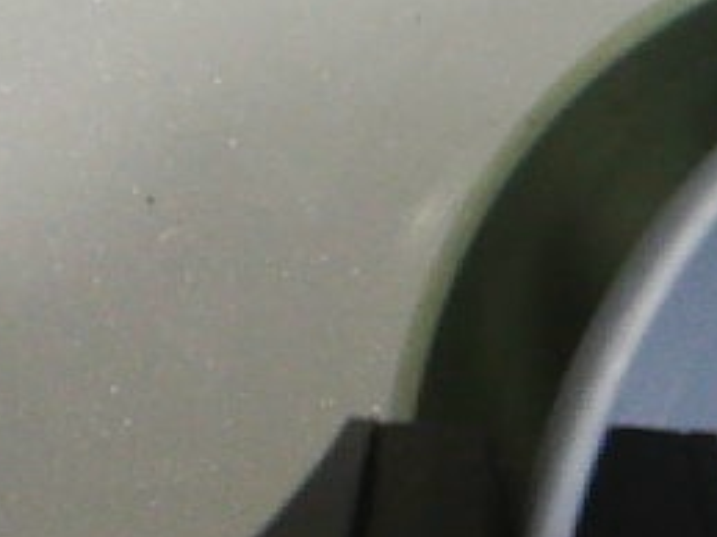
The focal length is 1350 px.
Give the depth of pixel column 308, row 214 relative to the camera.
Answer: About 207 millimeters.
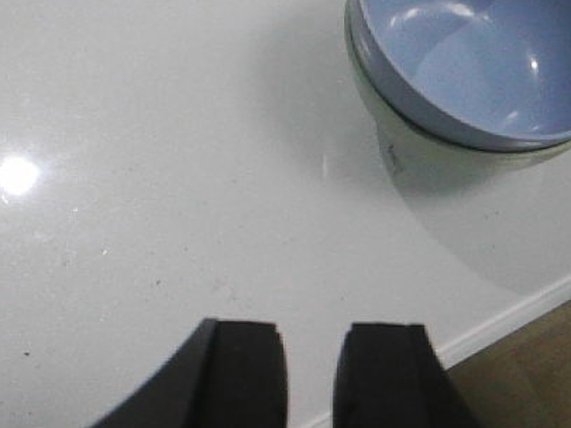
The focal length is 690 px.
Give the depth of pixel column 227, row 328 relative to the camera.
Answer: About 108 millimeters.
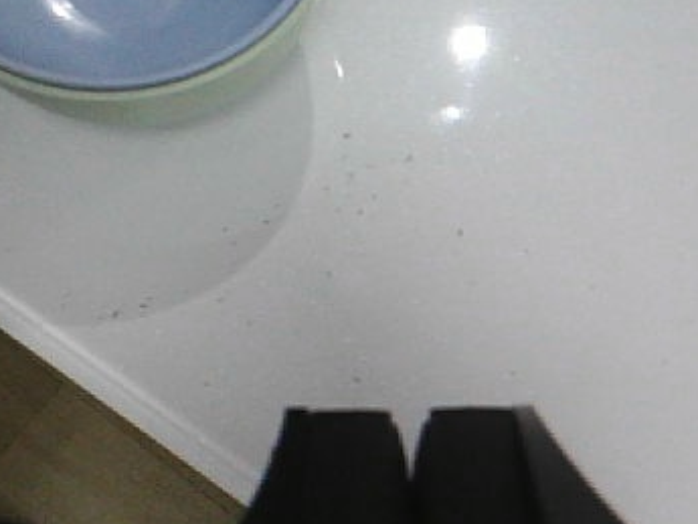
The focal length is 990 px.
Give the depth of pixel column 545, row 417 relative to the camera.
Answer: About 316 millimeters.
